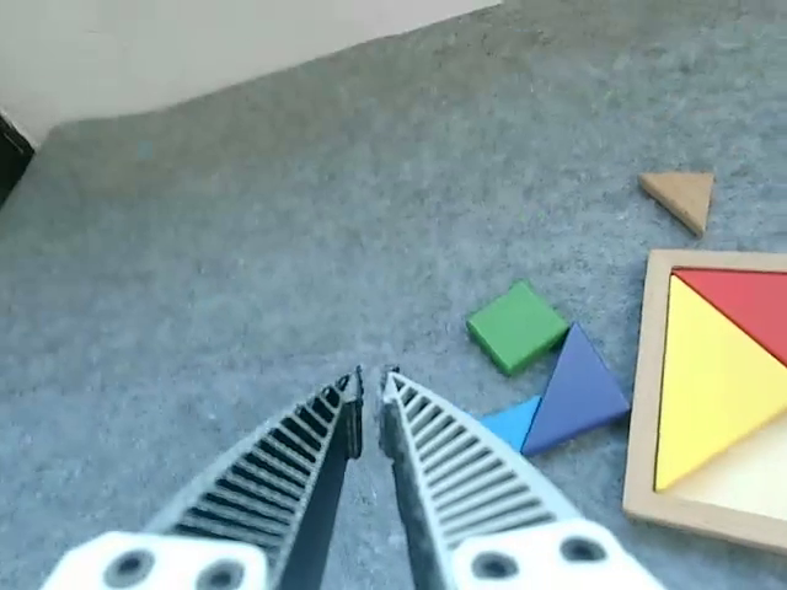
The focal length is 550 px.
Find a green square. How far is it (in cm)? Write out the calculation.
Position in the image: (517, 325)
Endpoints: (484, 352), (548, 304)
Apparent size = √((548 − 484)² + (352 − 304)²) = 80 px
Physical size ≈ 3.6 cm
Distance from the camera = focal length × physical size / apparent size = 550 × 3.6 / 80 = 24.8 cm
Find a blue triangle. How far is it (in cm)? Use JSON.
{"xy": [577, 387], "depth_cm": 23.1}
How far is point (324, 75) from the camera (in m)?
0.427
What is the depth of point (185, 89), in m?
0.506
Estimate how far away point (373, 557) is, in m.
0.232
